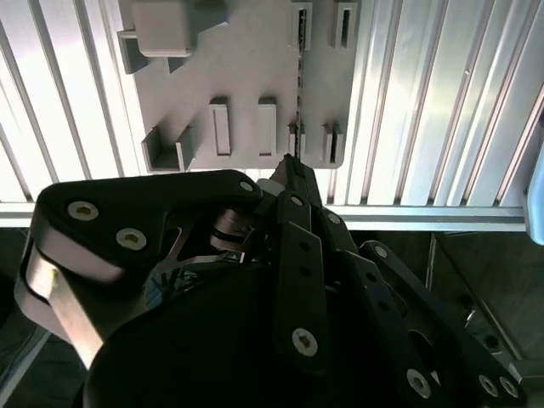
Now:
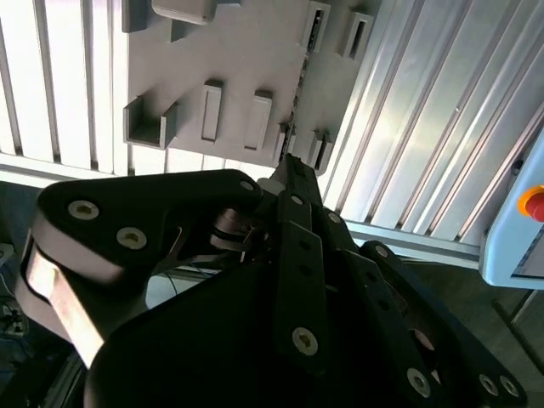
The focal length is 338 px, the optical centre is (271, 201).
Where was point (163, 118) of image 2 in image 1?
[178, 144]
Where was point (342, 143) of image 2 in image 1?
[354, 130]
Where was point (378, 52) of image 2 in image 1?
[371, 33]
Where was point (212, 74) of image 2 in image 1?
[215, 93]
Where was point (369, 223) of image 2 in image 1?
[398, 205]
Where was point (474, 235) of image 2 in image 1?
[514, 195]
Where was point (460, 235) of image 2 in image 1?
[498, 199]
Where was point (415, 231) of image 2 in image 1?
[448, 203]
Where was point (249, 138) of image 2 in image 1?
[262, 145]
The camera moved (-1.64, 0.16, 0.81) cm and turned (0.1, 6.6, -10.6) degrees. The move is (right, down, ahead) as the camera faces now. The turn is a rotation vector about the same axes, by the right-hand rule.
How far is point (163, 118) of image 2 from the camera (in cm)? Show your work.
Same point in image 1: (178, 144)
Lens distortion: small
With the camera's turn undone = (178, 144) rotated by (-0.1, -6.6, 10.6) degrees = (148, 122)
Shift in x = 148 − 163 = -15 px
Pixels from centre = 148 − 271 = -123 px
Depth = (focal length × move right − pixels from centre × move ahead) / shift = (338 × (-1.64) − (-123) × 0.81) / (-15) = (-554.32 − (-99.63)) / (-15) = -454.69 / (-15) = 30.3 cm
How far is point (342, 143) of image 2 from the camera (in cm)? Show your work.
Same point in image 1: (354, 130)
Lens distortion: small
With the camera's turn undone = (354, 130) rotated by (-0.1, -6.6, 10.6) degrees = (325, 145)
Shift in x = 325 − 342 = -17 px
Pixels from centre = 325 − 271 = 54 px
Depth = (focal length × move right − pixels from centre × move ahead) / shift = (338 × (-1.64) − 54 × 0.81) / (-17) = (-554.32 − 43.74) / (-17) = -598.06 / (-17) = 35.2 cm
